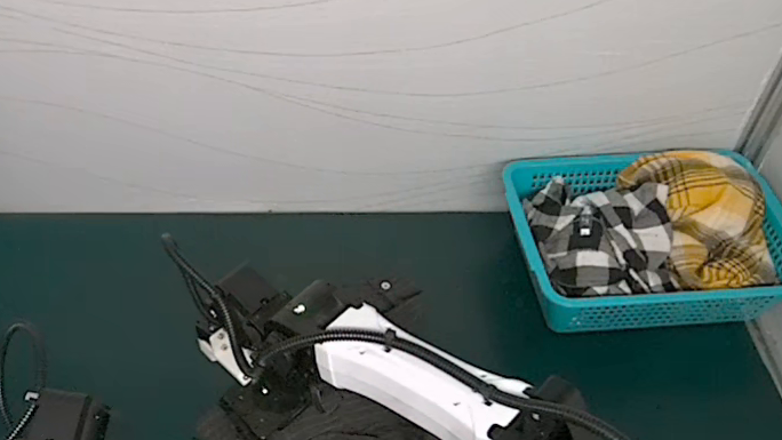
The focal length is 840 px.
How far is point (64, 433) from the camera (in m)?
0.684
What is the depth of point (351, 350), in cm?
69.3
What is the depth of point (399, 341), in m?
0.680
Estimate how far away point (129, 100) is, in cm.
111.1
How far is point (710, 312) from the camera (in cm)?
107.7
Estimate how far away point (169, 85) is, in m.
1.101
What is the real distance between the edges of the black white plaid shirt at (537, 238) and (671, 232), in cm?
17.5
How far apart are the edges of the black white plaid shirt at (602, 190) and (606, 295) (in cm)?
16.2
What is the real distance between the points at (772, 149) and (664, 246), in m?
0.236
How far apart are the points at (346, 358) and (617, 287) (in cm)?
52.6
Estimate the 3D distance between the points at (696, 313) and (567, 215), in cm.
20.7
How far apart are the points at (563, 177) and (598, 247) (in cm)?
15.6
